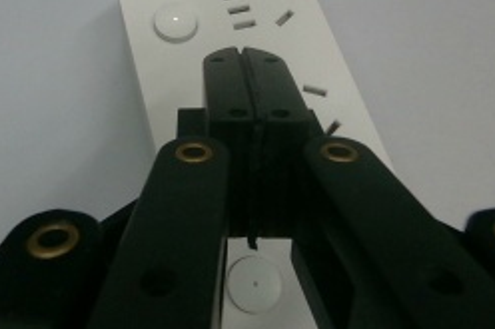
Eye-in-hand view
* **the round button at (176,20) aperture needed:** 1.4 centimeters.
